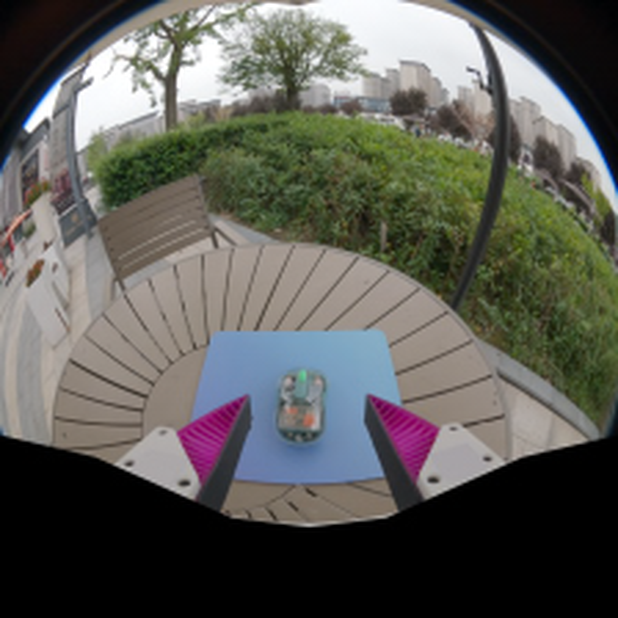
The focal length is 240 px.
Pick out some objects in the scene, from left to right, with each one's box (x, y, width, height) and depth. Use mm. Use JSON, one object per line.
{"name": "brown slatted chair", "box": [99, 174, 136, 124], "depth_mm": 794}
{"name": "blue mouse pad", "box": [190, 331, 210, 152], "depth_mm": 313}

